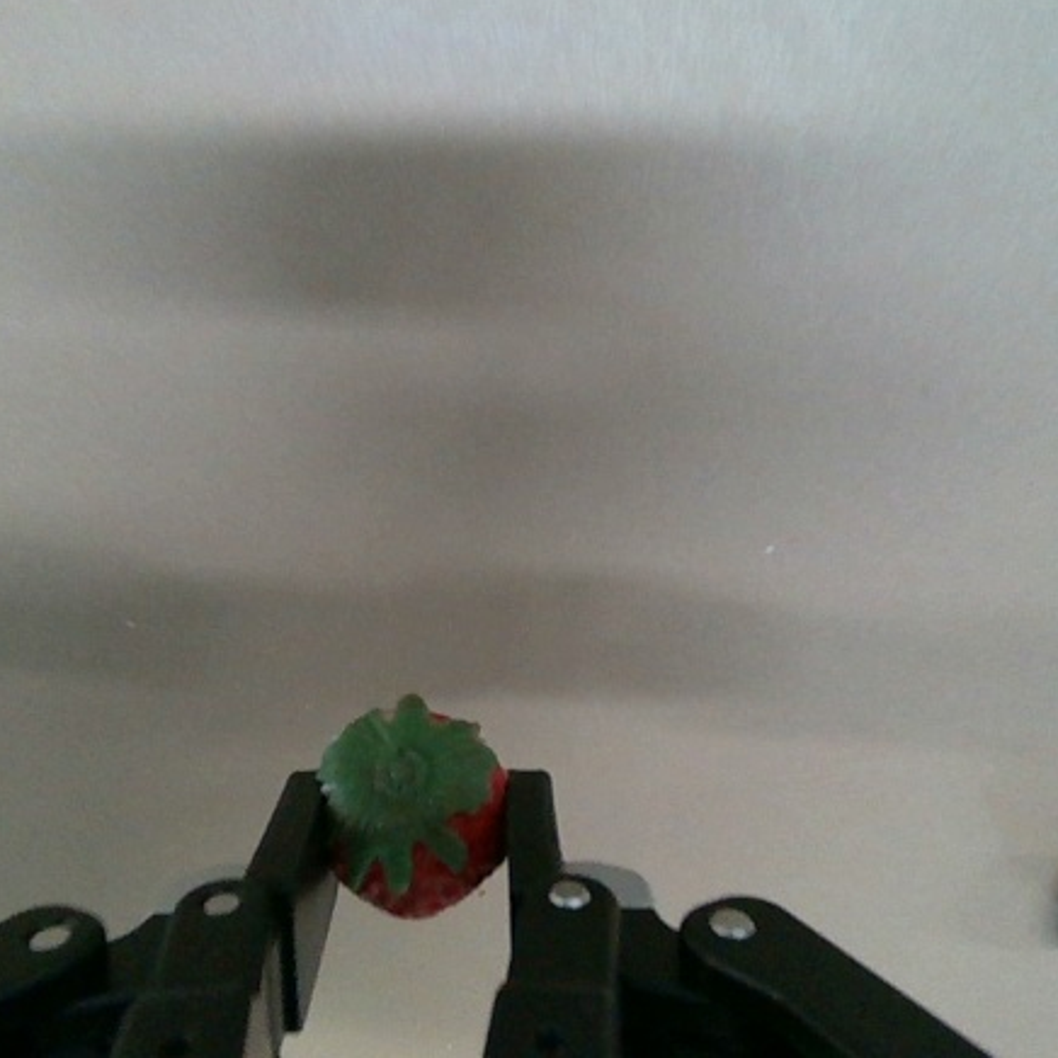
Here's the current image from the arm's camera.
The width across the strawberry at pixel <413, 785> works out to 0.027 meters.
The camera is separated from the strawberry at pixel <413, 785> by 0.140 meters.
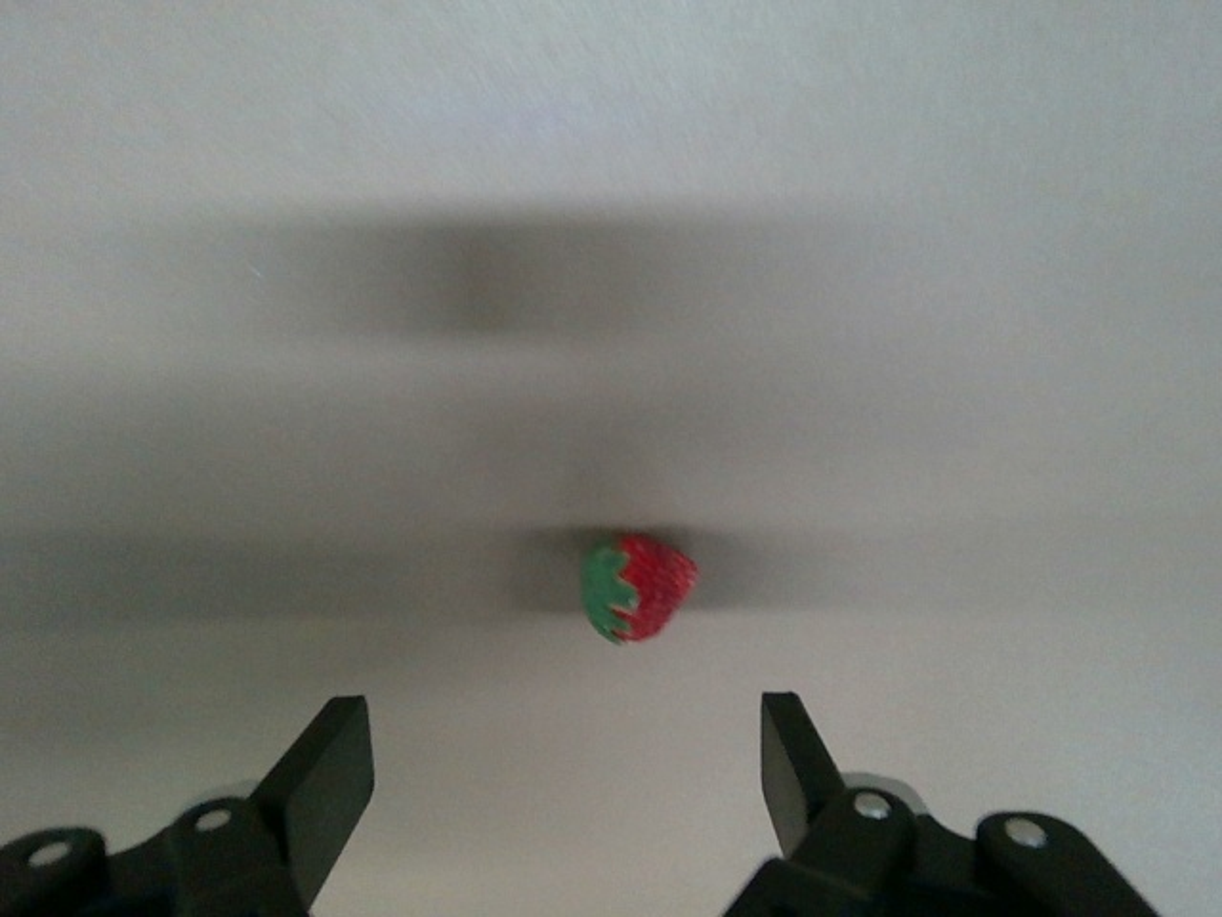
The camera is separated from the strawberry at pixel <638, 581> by 0.207 meters.
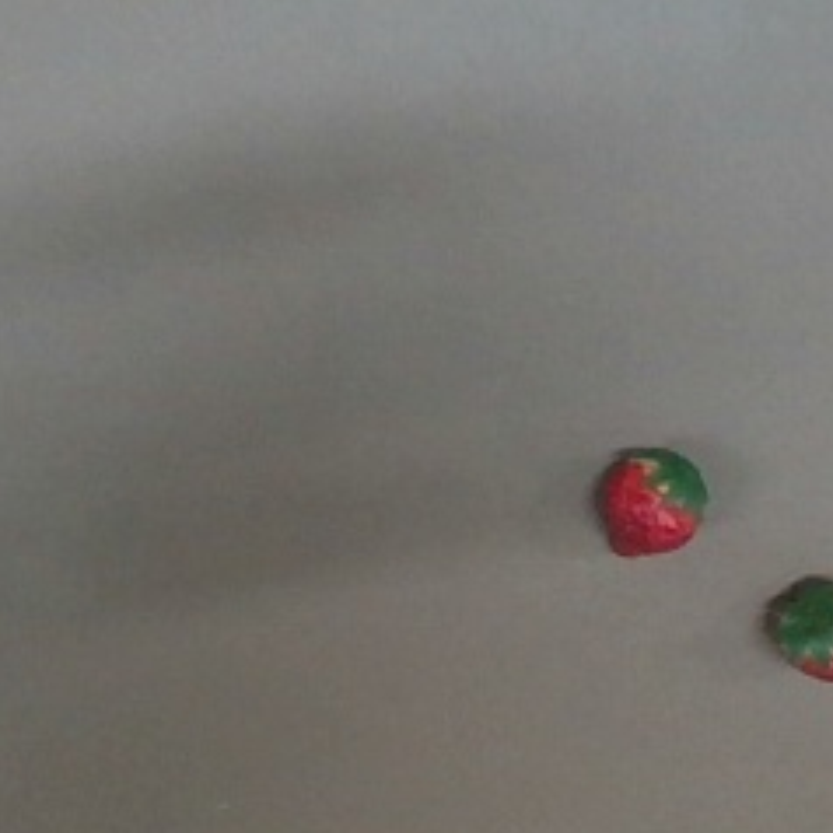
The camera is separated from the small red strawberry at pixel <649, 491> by 0.427 meters.
